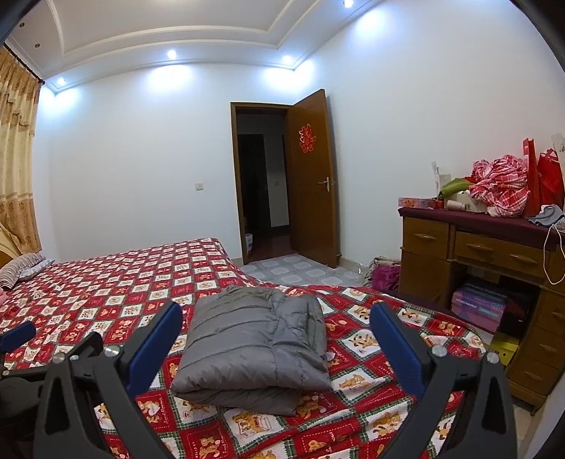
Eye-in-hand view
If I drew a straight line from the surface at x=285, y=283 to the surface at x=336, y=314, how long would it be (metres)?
1.69 metres
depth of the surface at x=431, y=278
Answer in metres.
0.87 metres
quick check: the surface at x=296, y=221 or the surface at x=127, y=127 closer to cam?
The surface at x=127, y=127
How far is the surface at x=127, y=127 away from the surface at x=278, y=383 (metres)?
2.80 metres
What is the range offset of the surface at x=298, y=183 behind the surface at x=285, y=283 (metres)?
0.74 metres
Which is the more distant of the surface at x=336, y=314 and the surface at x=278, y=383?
The surface at x=336, y=314
